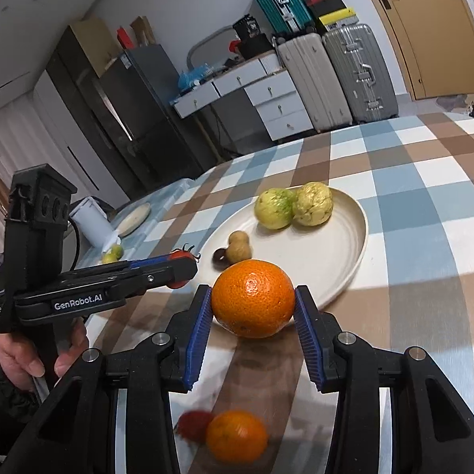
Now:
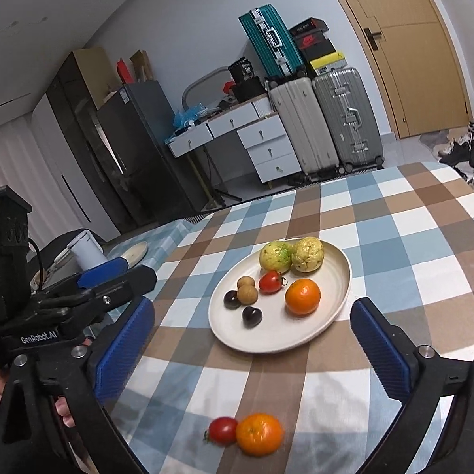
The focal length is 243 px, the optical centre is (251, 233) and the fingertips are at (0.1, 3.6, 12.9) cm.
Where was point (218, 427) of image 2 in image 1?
[189, 423]
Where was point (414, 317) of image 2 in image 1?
[448, 290]
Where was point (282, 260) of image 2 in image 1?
[281, 211]
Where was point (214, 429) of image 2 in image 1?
[185, 424]
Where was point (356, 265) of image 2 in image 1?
[373, 218]
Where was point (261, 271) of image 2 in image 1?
[258, 225]
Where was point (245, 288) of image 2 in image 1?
[236, 245]
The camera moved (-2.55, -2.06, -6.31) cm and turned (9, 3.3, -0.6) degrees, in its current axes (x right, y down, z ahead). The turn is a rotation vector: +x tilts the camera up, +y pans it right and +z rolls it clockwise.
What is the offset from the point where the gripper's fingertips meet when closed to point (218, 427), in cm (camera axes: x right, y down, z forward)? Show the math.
In image 1: (189, 423)
Lens distortion: large, but it mostly cancels out here
With the camera's turn undone = (189, 423) rotated by (-9, -3.3, 0.6) degrees = (160, 498)
Disparity in y = 498 - 427 = 71 px
Pixels from centre = 498 - 233 = 265 px
Depth = (focal length · move down - pixels from centre · move ahead) / disparity = (243 · (-2.06) - 265 · (-6.31)) / 71 = (-500.58 - (-1672.15)) / 71 = 1171.57 / 71 = 16.5 cm
Right of the camera ≈ -3.0 cm
Down from the camera ≈ 17.5 cm
Offset = (right, down, depth) - fingertips = (-3.0, 17.5, 16.5) - (0.1, 3.6, 12.9) = (-3.1, 13.9, 3.6) cm
Is that point where the fingertips would close? no
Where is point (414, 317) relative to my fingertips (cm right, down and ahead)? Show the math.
In image 1: (448, 290)
Lens distortion: too large to triangulate
Depth ≈ 20.8 cm
Right of the camera ≈ 17.7 cm
Down from the camera ≈ 9.2 cm
Offset = (right, down, depth) - fingertips = (17.7, 9.2, 20.8) - (0.1, 3.6, 12.9) = (17.6, 5.6, 7.9) cm
Is that point where the fingertips would close? no
